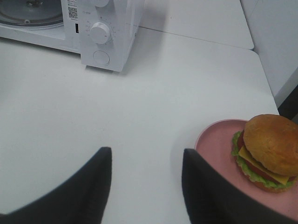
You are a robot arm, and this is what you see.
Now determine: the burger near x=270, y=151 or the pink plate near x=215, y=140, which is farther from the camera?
The pink plate

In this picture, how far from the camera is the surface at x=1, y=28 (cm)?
~50.7 centimetres

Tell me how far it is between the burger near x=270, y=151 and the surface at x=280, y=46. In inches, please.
~13.1 inches

